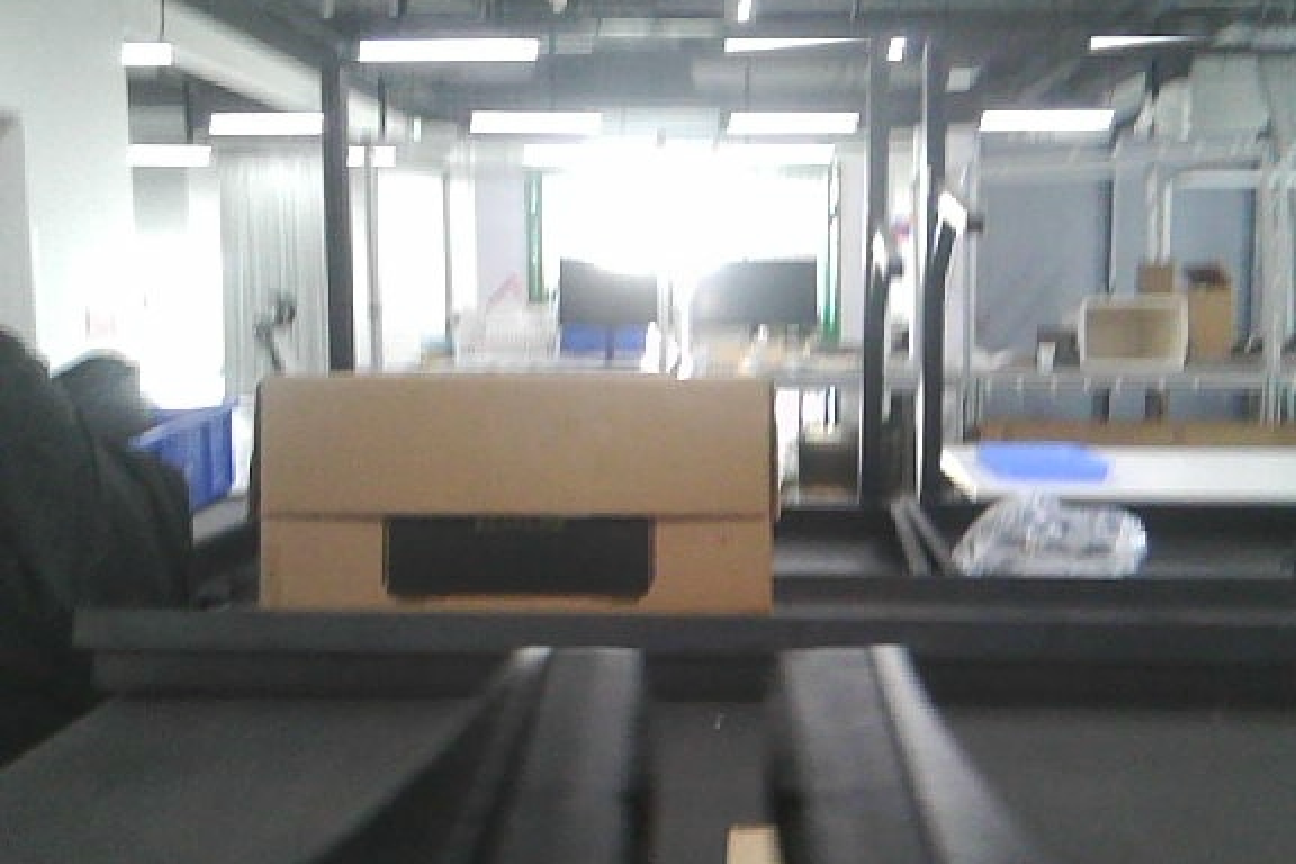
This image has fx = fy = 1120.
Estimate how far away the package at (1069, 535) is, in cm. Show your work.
Physical span ≈ 27.5 cm
Edges: (964, 535), (1146, 535)
Span in pixels = 1146 - 964 = 182 px
Distance = focal length · physical span / span in pixels = 1120 · 27.5 / 182 = 169.2 cm
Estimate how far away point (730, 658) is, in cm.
102.0
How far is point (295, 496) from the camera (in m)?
1.047
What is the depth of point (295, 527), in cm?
105.7
